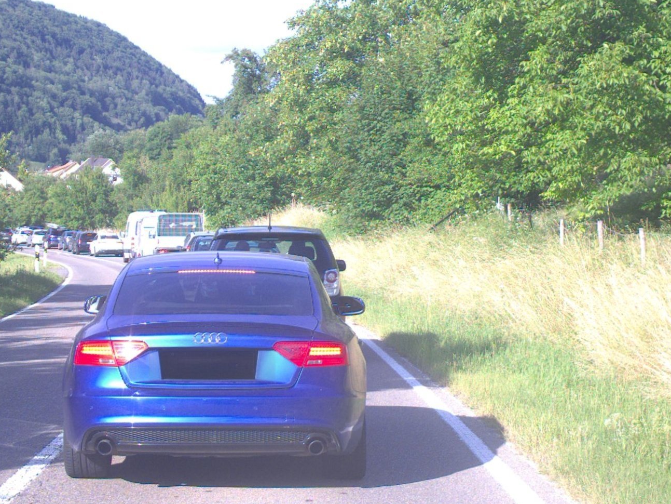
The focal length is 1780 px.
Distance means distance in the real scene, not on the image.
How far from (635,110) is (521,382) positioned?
56.5ft

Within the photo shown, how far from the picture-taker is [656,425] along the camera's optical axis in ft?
41.2

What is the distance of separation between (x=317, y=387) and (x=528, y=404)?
5100 millimetres

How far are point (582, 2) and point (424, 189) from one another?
28.0m

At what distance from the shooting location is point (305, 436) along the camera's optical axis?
9725 millimetres

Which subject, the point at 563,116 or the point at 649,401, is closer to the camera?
the point at 649,401

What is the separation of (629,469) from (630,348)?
21.4 feet

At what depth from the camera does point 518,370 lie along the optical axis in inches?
718

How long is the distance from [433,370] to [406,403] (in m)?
4.12

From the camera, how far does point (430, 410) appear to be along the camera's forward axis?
15505 mm

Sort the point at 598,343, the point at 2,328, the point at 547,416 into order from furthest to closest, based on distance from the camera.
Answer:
the point at 2,328, the point at 598,343, the point at 547,416

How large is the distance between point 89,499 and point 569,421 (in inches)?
168

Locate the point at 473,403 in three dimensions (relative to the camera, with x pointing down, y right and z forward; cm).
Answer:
(138, 125, 1625)

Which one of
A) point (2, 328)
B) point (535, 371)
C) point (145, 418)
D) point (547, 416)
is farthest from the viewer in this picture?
point (2, 328)

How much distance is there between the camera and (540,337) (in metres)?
20.8

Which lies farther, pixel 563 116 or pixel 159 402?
pixel 563 116

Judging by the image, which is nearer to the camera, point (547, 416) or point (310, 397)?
point (310, 397)

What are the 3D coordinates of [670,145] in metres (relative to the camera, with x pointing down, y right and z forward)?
(-2.09, 6.65, 35.51)

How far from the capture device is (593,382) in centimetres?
1647

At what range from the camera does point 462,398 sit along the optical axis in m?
16.7

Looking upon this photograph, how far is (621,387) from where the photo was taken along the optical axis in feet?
50.8

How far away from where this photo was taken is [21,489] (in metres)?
10.4

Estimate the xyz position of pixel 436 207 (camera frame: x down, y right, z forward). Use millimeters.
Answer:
(-1491, 3429, 60577)
